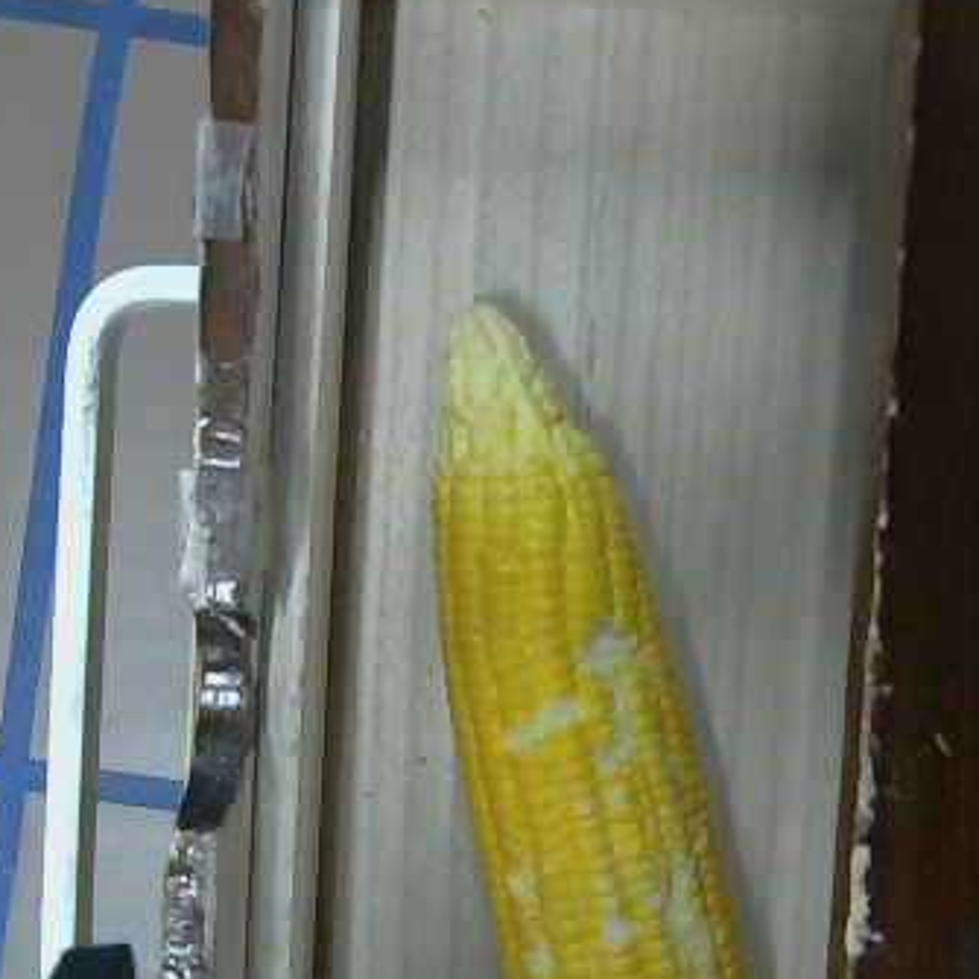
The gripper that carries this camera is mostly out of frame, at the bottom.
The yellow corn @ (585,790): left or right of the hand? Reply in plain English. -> Aligning the TCP with the yellow corn @ (585,790) requires a shift to the right.
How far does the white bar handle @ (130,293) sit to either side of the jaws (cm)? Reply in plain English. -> The left/right gap between the gripper fingers and the white bar handle @ (130,293) measures 8.1 cm to the left.
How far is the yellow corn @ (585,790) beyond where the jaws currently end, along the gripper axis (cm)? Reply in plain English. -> Ignoring sideways offset, the yellow corn @ (585,790) is ahead of the fingertips along the gripper's pointing direction by 10.7 cm.
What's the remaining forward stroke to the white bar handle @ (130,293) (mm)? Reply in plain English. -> The white bar handle @ (130,293) lies ahead of the gripper tips, along the gripper axis, by 154 mm.
